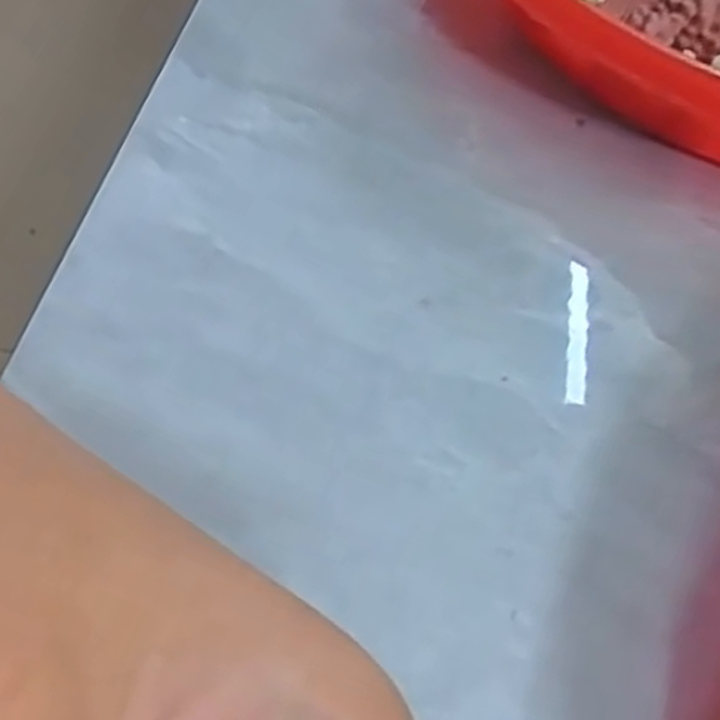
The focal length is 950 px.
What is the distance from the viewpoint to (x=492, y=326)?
0.583 feet

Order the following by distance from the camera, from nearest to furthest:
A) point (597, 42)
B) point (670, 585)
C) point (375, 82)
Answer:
point (670, 585) → point (597, 42) → point (375, 82)

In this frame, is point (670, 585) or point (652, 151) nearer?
point (670, 585)

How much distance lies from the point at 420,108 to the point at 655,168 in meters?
0.055

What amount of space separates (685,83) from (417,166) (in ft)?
0.186

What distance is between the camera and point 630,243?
7.54 inches

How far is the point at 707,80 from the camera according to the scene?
0.180m

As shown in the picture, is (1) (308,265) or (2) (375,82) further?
(2) (375,82)

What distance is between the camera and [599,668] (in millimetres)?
141

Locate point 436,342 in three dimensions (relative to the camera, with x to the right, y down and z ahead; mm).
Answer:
(14, -3, 174)

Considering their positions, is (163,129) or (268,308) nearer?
(268,308)

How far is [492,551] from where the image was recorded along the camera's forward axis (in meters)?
0.150

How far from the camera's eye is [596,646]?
143 mm

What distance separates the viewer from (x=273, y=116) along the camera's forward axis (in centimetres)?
21.0

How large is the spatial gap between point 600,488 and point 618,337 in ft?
0.108

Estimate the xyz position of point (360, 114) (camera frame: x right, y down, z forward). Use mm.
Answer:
(0, -56, 214)

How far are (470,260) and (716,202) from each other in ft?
0.190

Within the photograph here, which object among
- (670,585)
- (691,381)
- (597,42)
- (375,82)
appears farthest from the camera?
(375,82)

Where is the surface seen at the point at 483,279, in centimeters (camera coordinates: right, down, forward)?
(2.4, -1.6, 18.3)

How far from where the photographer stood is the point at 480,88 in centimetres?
22.0

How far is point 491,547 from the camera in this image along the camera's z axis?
0.151m

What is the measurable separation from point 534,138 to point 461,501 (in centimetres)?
9.4
